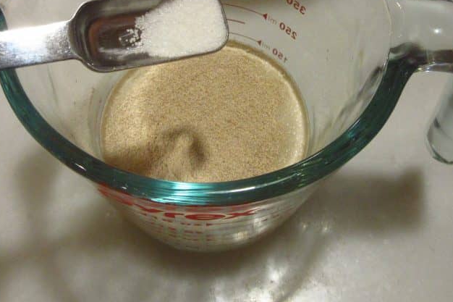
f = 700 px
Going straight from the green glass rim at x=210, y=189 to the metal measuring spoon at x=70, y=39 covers 5 centimetres.
